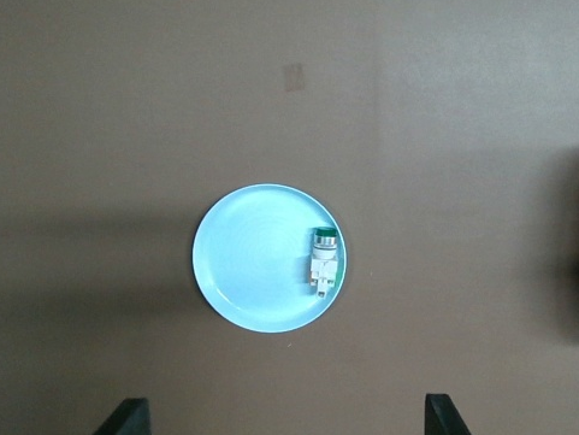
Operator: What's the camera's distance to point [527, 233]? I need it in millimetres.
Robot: 553 millimetres.
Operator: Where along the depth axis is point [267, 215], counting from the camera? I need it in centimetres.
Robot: 56.9 centimetres.
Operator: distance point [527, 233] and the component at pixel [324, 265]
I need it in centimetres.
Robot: 25.5 centimetres.
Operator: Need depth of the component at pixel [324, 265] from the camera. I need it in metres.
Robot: 0.542 metres.
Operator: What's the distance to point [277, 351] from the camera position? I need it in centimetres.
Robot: 60.1 centimetres.
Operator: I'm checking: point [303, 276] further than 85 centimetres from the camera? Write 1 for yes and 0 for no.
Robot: 0
